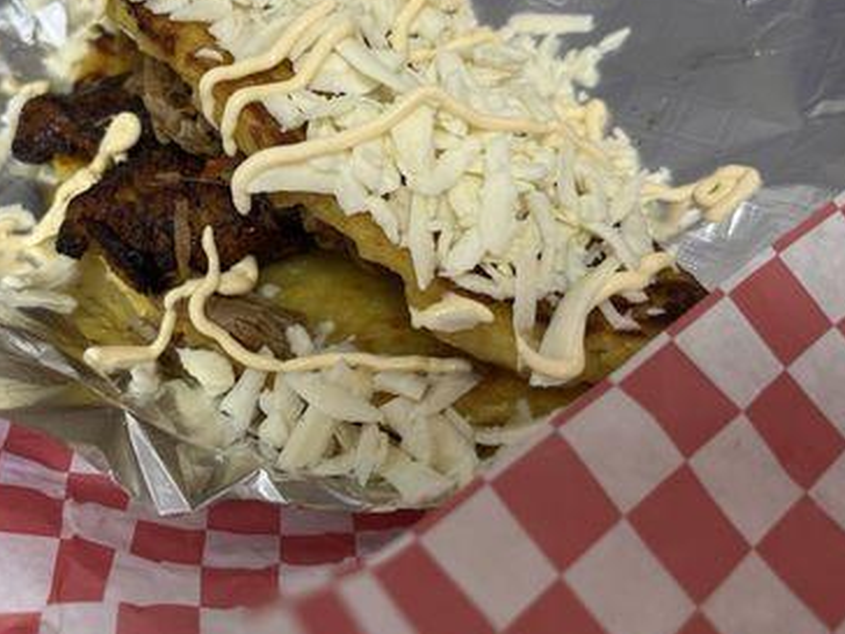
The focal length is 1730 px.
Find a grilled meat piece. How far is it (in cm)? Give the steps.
Position in the image: (147, 189)
Endpoints: (29, 103), (272, 258)
Apparent size = sqrt((272 - 29)**2 + (258 - 103)**2) = 288 px
True size ~ 7.3 cm
Depth = focal length * true size / apparent size = 1730 * 7.3 / 288 = 43.9 cm
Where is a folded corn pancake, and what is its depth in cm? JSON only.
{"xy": [328, 163], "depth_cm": 39.6}
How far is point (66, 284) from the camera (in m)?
0.45
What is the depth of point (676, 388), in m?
0.29
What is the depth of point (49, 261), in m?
0.46
